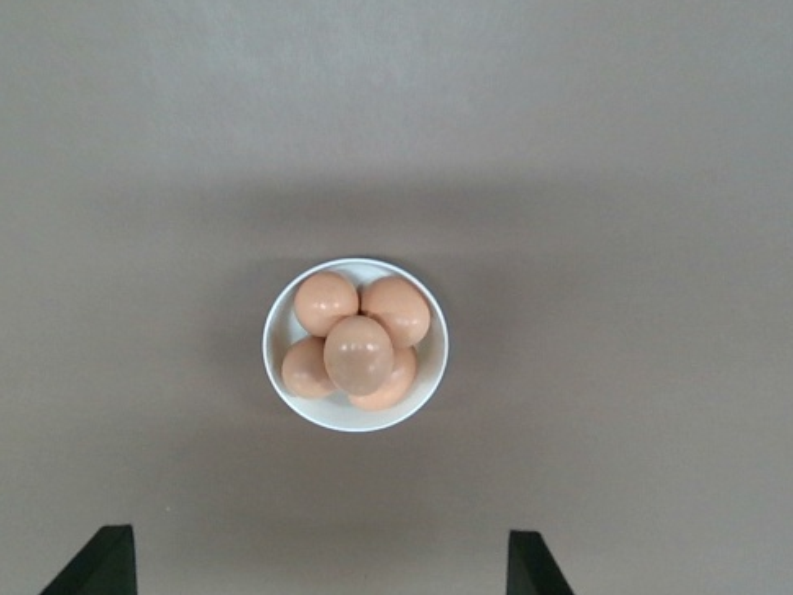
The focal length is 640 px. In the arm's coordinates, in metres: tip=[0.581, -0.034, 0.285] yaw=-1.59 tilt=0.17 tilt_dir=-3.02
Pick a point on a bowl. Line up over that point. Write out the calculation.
Bowl: pixel (277, 347)
Where the gripper would land: (337, 302)
Offset right in the picture: about -0.040 m
Offset up in the picture: about -0.035 m
Picture right, in the arm's axes = (cos(yaw), sin(yaw)) = (cos(-1.59), sin(-1.59)) = (-0.019, -1.000)
Picture up, in the arm's axes = (-sin(yaw), cos(yaw)) = (1.000, -0.019)
Move = offset right * picture right + offset up * picture up = -0.040 * (-0.019, -1.000) + (-0.035) * (1.000, -0.019) = (-0.034, 0.041) m
Goal = tip + move = (0.581, -0.034) + (-0.034, 0.041) = (0.547, 0.007) m
Length of the move = sqrt((-0.034)^2 + 0.041^2) = 0.053 m
Already lined up (within 0.02 m)? 0.053 >= 0.02, so no
